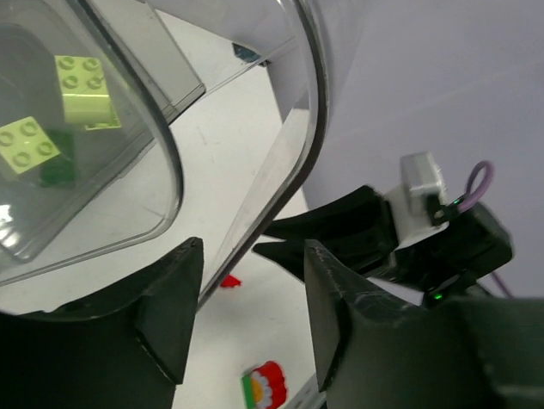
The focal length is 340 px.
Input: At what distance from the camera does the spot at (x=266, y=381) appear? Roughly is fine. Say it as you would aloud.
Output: Forty-seven centimetres.
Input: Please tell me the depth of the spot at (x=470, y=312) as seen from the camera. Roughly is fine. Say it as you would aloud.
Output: Three centimetres.
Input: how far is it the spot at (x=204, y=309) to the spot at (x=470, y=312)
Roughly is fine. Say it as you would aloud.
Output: Forty-eight centimetres.
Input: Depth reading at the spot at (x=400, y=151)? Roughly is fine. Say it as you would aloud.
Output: Seventy-two centimetres.
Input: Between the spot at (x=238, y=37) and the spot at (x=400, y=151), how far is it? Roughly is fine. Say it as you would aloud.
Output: Forty-two centimetres.
